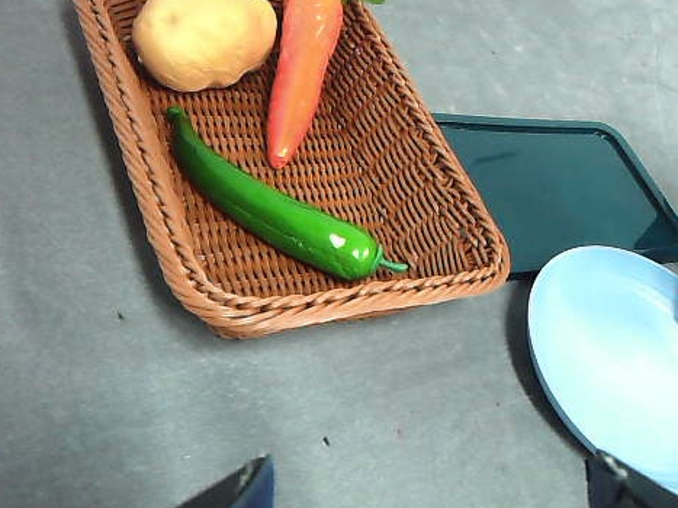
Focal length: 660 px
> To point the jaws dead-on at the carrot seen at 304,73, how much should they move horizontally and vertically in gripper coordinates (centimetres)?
left: 8.1 cm / up: 8.4 cm
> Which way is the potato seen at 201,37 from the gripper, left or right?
left
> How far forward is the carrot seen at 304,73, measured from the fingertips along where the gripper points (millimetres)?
334 mm
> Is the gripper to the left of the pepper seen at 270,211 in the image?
no
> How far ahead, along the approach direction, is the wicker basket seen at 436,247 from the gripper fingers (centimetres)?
28.6 cm
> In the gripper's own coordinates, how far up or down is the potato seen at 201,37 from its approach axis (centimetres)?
up: 10.3 cm
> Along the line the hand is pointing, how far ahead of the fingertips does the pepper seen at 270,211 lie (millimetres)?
255 mm
